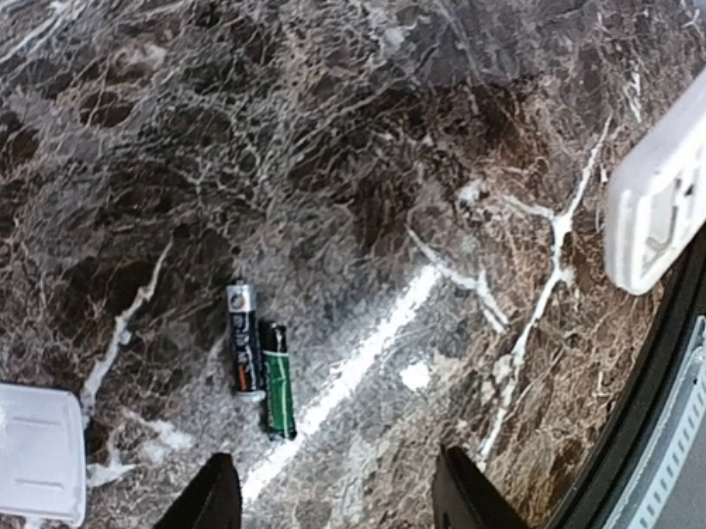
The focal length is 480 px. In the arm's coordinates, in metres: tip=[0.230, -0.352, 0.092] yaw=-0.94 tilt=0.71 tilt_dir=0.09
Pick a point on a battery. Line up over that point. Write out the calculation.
Battery: pixel (274, 349)
Where the gripper would land: (249, 404)
Offset right in the image: about 0.008 m
Offset up in the image: about 0.020 m
Image right, in the arm's axes = (cos(yaw), sin(yaw)) = (cos(-0.94), sin(-0.94)) = (0.590, -0.808)
Image up, in the arm's axes = (-sin(yaw), cos(yaw)) = (0.808, 0.590)
Move = offset right * image right + offset up * image up = 0.008 * (0.590, -0.808) + 0.020 * (0.808, 0.590) = (0.021, 0.005) m
New position = tip + move = (0.230, -0.352) + (0.021, 0.005) = (0.251, -0.347) m
Length of the move = sqrt(0.021^2 + 0.005^2) = 0.022 m
Already lined up (within 0.02 m)? 0.022 >= 0.02, so no
